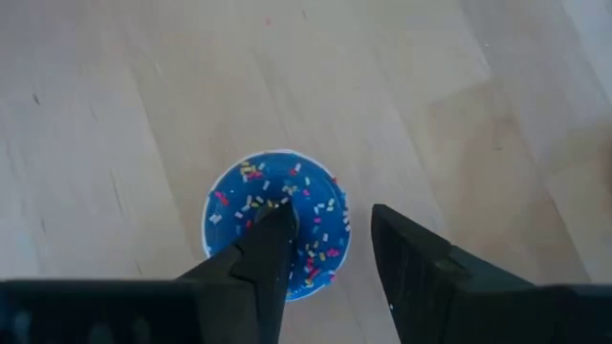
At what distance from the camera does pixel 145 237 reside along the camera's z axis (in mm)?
112

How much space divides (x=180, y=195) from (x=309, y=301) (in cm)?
6.2

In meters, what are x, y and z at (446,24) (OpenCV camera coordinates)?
(0.062, -0.065, 0.136)

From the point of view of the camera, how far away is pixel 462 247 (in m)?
0.124

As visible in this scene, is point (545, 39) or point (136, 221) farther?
point (545, 39)

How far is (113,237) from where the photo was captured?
0.111m

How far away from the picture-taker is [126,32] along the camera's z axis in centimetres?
12.1

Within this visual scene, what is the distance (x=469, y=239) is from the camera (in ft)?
0.408

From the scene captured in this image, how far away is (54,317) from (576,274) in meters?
0.170

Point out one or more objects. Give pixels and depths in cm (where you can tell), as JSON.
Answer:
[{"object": "small blue sprinkled donut", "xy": [244, 204], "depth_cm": 10.0}, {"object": "ring", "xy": [337, 225]}]

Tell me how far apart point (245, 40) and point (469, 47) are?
9.8 centimetres

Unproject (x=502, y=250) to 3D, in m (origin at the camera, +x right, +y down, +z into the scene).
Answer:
(0.080, 0.032, 0.125)

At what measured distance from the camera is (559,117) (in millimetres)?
136

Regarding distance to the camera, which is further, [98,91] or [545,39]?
[545,39]

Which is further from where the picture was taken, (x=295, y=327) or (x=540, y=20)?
(x=540, y=20)

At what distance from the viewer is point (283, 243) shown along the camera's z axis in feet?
0.265

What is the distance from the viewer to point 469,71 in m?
0.134
